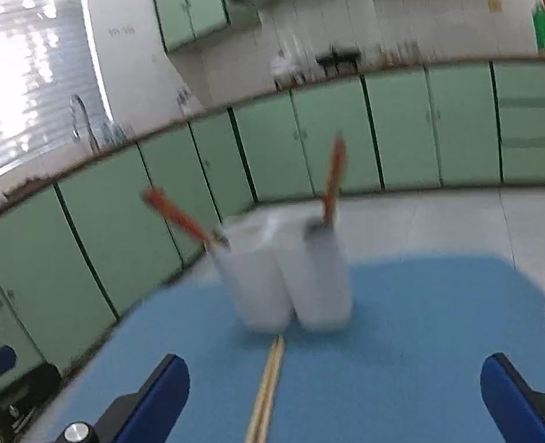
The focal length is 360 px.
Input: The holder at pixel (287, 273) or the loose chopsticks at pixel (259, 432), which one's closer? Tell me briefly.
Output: The loose chopsticks is the nearer one.
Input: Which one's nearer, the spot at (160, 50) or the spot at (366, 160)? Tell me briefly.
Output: The spot at (366, 160).
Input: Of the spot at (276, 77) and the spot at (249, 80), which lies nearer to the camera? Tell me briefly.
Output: The spot at (276, 77) is closer to the camera.
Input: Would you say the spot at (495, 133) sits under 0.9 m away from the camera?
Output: no
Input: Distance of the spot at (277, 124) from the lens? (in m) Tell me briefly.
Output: It's roughly 2.29 m from the lens.
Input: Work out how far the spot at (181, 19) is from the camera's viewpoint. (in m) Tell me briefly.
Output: I'd say 2.37 m.
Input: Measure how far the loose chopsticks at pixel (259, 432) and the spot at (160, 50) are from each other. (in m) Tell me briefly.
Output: The distance is about 2.87 m.
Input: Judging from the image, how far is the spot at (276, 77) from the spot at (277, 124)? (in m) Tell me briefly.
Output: About 0.38 m apart.
